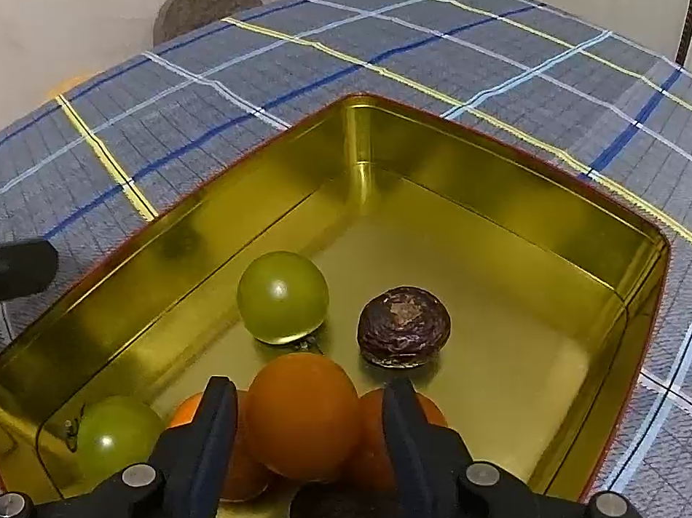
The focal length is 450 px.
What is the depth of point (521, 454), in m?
0.144
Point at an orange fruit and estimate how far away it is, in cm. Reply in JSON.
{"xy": [301, 419], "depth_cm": 11.2}
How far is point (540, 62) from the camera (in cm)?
33.7
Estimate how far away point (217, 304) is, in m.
0.204
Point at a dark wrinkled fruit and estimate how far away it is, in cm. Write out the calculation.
Position in the image: (406, 324)
Opposite edges: (358, 327), (450, 327)
Size in pixels = 450 - 358 = 92 px
Physical size ≈ 3.5 cm
Distance from the camera = focal length * physical size / size in pixels = 450 * 3.5 / 92 = 17.1 cm
